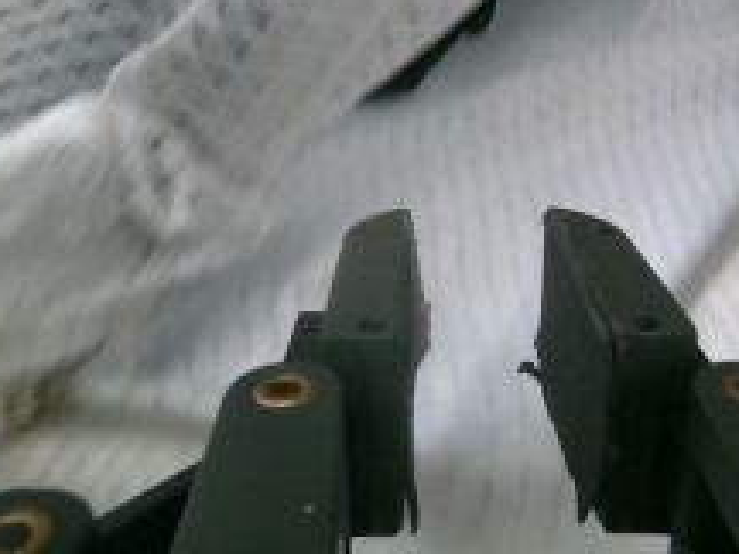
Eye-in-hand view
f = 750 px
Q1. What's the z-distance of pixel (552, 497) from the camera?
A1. Roughly 0.147 m.

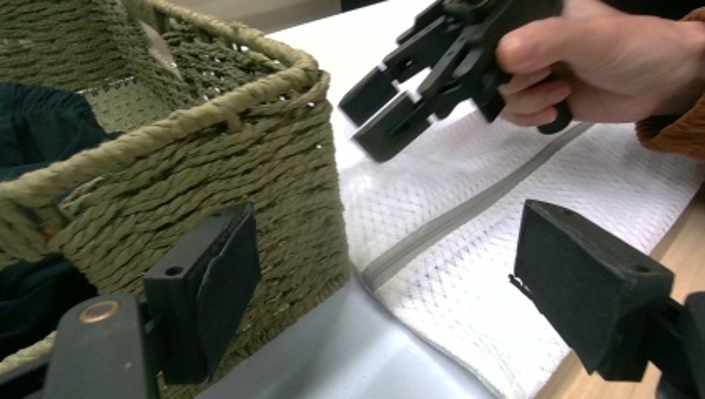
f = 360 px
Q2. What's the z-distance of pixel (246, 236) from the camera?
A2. Roughly 0.086 m.

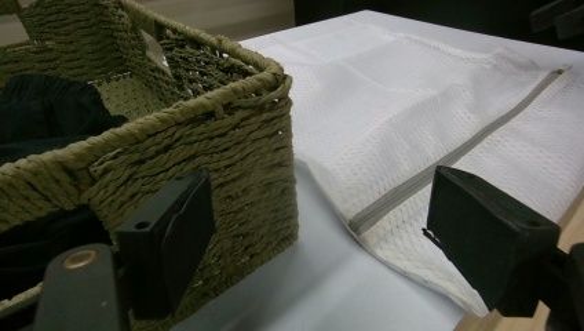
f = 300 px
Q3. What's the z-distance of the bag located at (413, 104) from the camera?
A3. Roughly 0.336 m.

